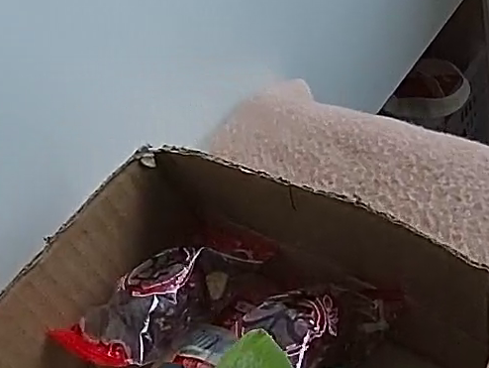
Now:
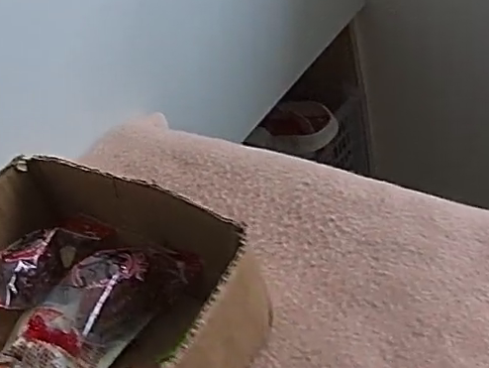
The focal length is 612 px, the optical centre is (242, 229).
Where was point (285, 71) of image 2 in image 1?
[423, 29]
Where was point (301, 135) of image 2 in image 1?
[430, 98]
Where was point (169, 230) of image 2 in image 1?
[370, 261]
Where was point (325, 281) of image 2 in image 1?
out of view
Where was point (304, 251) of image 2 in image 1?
out of view
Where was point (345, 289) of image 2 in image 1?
out of view
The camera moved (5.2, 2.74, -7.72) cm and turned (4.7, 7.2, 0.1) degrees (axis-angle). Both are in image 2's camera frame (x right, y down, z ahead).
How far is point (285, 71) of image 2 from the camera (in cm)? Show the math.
Same point in image 1: (423, 29)
Lens distortion: too large to triangulate
Estimated depth ≈ 62.3 cm
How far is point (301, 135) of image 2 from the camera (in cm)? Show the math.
Same point in image 1: (430, 98)
Lens distortion: too large to triangulate
Estimated depth ≈ 76.2 cm
